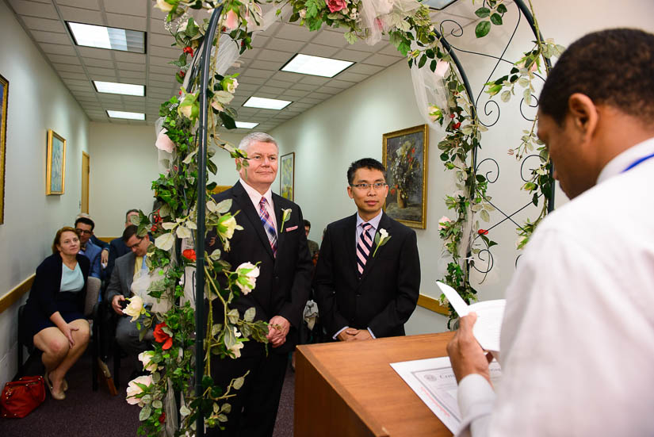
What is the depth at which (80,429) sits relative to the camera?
294 cm

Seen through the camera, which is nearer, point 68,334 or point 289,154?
point 68,334

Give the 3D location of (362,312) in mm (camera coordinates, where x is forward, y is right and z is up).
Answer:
(2266, 197, -521)

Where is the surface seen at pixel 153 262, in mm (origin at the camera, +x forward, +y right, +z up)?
(1466, -620, -156)

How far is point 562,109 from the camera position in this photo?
2.26 ft

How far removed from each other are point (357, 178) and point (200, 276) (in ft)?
4.14

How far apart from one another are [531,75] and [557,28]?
161 centimetres

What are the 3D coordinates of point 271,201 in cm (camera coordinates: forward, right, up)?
(230, -31, 10)

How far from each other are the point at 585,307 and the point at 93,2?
4.34 meters

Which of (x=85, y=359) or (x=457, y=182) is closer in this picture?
(x=457, y=182)

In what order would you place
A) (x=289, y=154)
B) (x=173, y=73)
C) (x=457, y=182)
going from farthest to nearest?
(x=289, y=154), (x=173, y=73), (x=457, y=182)

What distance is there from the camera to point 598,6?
2.74 m

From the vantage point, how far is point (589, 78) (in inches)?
25.7

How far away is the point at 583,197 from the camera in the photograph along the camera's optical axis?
56 centimetres

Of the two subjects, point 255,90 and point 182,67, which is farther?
point 255,90

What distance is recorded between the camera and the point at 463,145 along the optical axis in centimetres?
223

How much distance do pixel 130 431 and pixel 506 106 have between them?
3.84 metres

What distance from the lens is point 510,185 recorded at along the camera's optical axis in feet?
11.2

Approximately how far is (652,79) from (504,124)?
121 inches

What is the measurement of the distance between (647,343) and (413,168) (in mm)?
4240

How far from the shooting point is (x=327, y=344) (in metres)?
1.26

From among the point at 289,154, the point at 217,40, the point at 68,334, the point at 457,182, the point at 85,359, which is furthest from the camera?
the point at 289,154

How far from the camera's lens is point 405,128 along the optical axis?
480 cm
